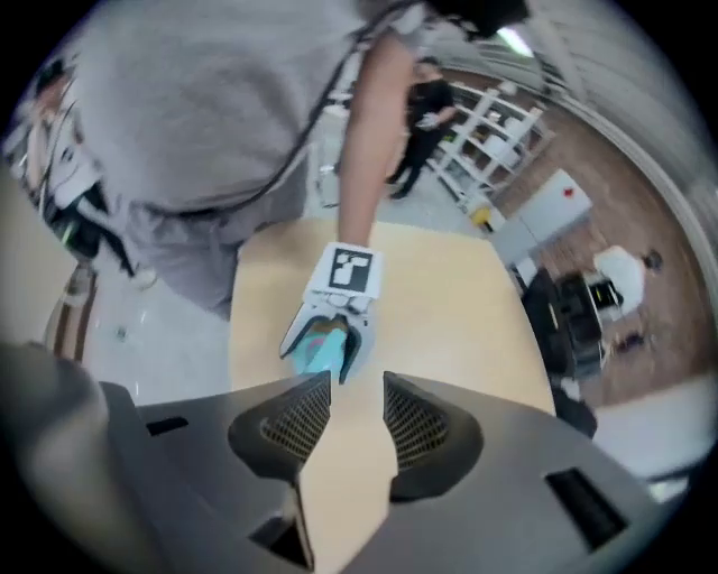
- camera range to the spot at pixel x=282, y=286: 0.363 meters
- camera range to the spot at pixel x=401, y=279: 0.445 meters
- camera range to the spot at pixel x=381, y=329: 0.369 meters
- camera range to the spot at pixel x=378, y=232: 0.506 meters
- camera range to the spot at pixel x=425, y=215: 2.085 meters
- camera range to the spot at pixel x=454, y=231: 2.111 meters
